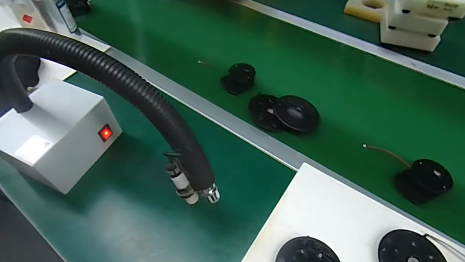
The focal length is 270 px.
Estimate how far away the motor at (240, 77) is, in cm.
64.0
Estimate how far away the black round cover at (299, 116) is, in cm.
57.8
